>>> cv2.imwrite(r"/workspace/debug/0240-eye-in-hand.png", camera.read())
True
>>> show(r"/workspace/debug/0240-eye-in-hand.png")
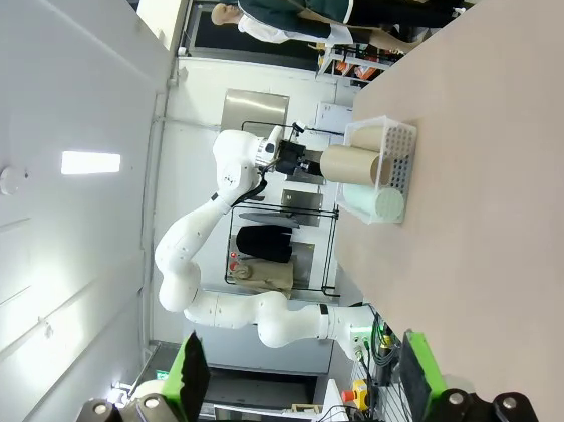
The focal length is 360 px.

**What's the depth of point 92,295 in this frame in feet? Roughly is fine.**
About 9 feet

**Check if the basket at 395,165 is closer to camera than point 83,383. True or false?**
True

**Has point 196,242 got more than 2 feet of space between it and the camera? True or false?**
True

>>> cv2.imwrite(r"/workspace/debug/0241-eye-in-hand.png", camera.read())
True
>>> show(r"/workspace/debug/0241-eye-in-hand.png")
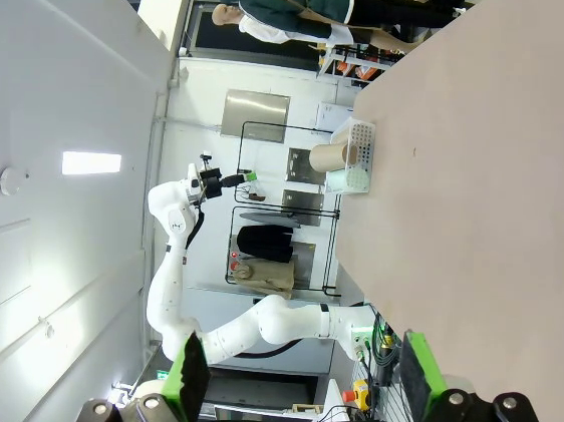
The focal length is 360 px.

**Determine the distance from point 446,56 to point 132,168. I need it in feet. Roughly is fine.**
About 11 feet

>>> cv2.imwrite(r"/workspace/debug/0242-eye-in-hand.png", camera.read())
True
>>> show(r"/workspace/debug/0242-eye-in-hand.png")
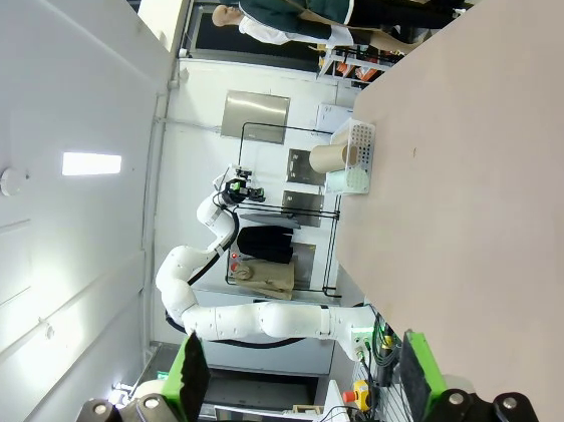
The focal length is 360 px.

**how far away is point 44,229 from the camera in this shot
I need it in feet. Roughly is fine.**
About 7 feet

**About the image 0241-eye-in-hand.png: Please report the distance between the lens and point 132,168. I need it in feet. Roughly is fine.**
About 11 feet

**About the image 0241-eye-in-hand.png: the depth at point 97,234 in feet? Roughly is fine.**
About 9 feet

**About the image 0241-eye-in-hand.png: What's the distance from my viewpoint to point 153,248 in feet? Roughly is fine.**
About 14 feet

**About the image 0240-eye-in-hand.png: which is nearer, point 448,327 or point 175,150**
Point 448,327

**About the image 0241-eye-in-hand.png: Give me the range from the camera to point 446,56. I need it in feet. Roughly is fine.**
About 2 feet

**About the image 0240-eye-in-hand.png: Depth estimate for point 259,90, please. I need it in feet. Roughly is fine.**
About 14 feet

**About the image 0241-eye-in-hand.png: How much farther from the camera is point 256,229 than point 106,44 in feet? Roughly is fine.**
About 6 feet

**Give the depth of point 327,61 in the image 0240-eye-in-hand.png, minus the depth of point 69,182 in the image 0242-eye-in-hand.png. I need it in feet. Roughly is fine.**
3 feet

